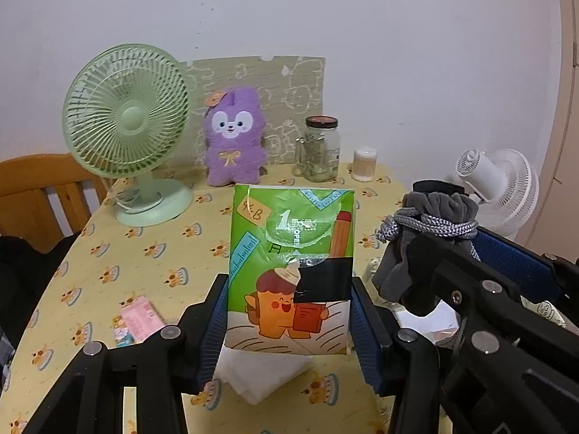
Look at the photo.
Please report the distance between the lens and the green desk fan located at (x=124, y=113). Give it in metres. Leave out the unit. 0.320
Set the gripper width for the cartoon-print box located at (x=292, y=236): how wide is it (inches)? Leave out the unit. 1.9
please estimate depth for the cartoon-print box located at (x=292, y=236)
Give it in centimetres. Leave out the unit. 10.8
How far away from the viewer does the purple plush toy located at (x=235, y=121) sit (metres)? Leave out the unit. 0.555
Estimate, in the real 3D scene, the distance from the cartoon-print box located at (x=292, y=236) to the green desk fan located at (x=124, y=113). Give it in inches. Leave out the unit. 13.6
